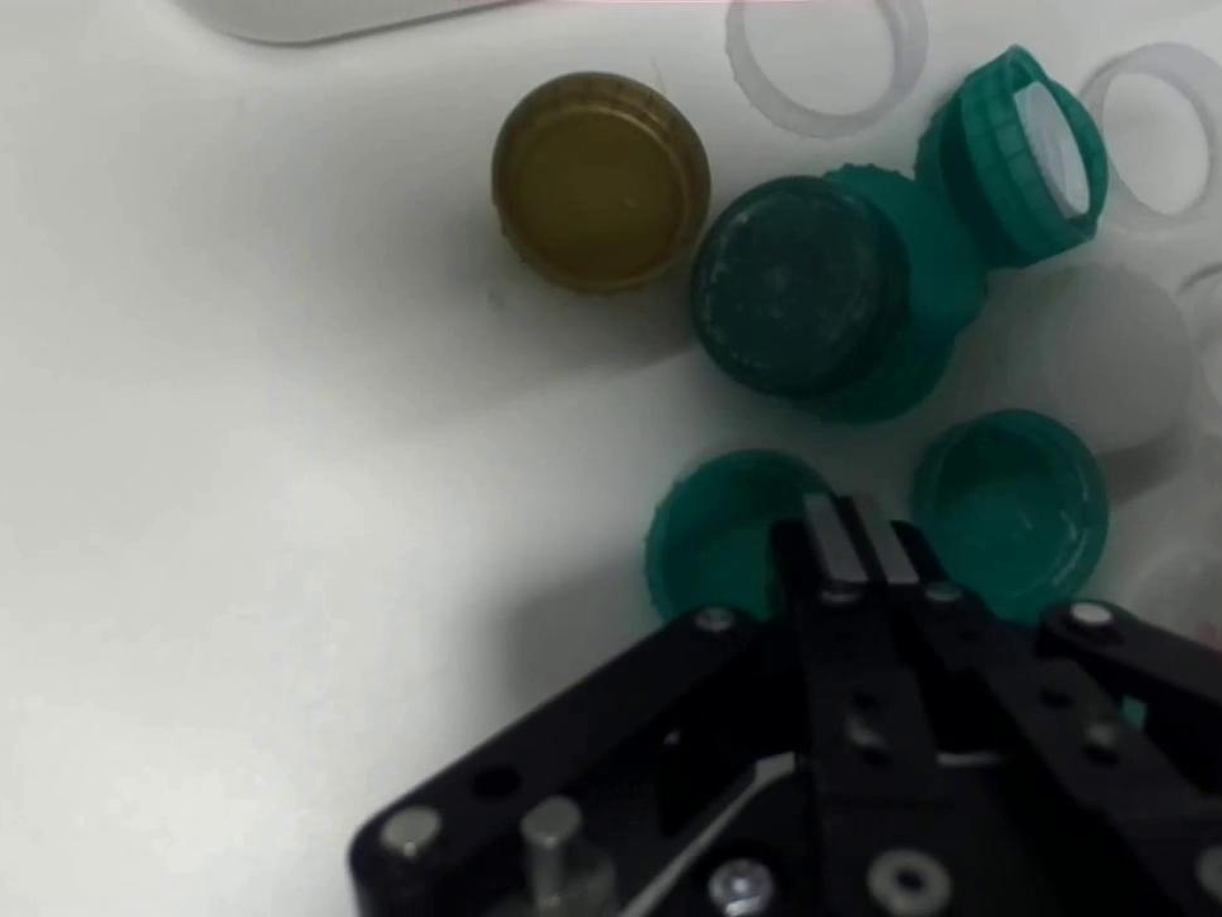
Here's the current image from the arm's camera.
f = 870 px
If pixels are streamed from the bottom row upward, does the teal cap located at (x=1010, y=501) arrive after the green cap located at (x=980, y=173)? no
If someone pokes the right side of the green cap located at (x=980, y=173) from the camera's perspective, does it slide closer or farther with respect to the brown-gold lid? closer
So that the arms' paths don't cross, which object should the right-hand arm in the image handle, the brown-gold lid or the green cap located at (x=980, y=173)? the green cap
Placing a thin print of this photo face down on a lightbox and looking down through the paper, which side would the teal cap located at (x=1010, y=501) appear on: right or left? left
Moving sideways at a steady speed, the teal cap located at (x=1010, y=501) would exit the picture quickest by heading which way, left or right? right
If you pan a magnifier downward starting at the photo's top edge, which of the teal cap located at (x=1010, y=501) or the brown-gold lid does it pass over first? the brown-gold lid
